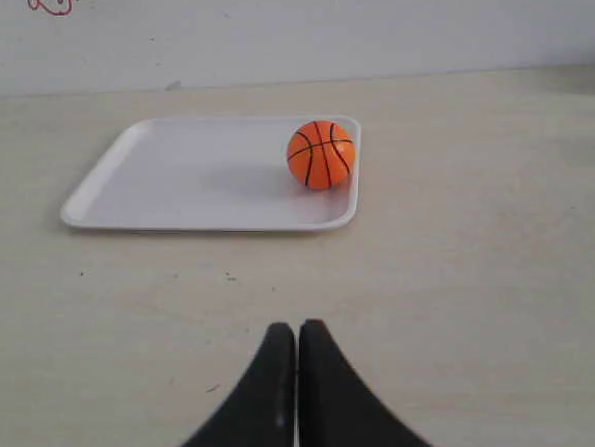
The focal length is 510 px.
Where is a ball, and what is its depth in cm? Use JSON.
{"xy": [322, 155], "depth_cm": 42.4}
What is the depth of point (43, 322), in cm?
36.2
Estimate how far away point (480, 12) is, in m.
0.603
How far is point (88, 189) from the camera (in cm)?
48.8
